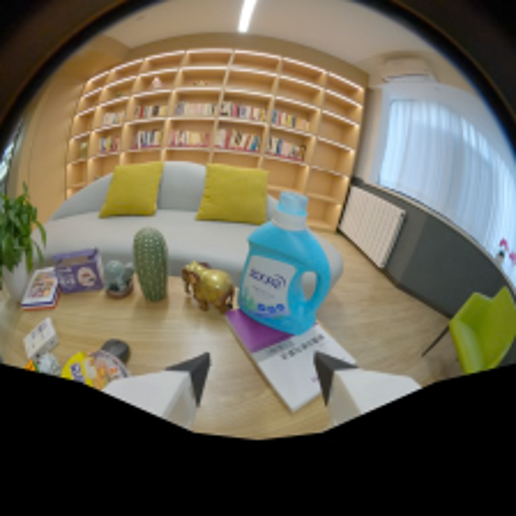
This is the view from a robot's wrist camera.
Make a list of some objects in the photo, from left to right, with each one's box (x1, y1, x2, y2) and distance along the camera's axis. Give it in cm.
1. gray sofa: [44, 161, 343, 286], 72.4 cm
2. yellow pillow: [99, 161, 164, 219], 102.1 cm
3. black computer mouse: [101, 339, 129, 364], 28.6 cm
4. small teal elephant figurine: [104, 260, 134, 295], 41.8 cm
5. green cactus decoration: [134, 228, 168, 302], 38.1 cm
6. gold elephant figurine: [182, 260, 235, 313], 42.8 cm
7. yellow pillow: [196, 164, 267, 223], 113.3 cm
8. white and purple book: [226, 309, 357, 412], 35.9 cm
9. blue detergent bottle: [237, 191, 332, 334], 39.0 cm

